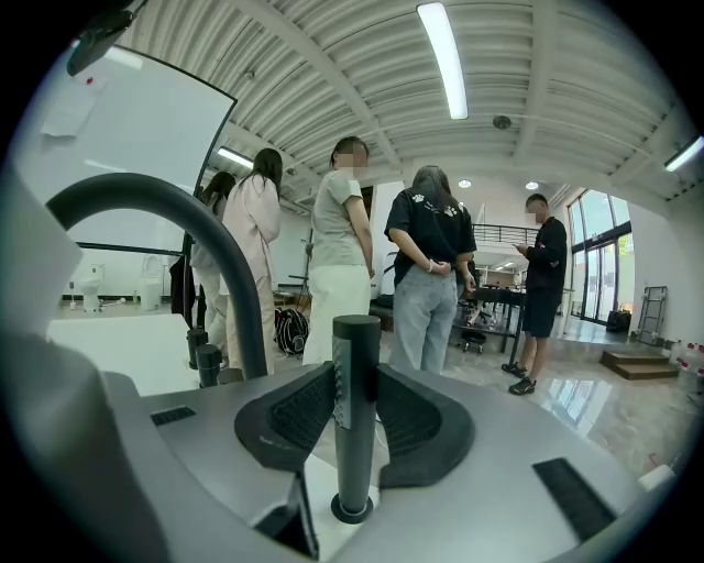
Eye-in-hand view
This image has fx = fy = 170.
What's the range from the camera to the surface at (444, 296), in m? ~0.700 m
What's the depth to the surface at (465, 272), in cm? ~100.0 cm
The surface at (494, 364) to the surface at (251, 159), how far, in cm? ~454.1 cm
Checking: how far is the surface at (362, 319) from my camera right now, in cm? ~10.3 cm
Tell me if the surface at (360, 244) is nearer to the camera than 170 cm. yes
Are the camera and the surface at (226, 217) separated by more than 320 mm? yes
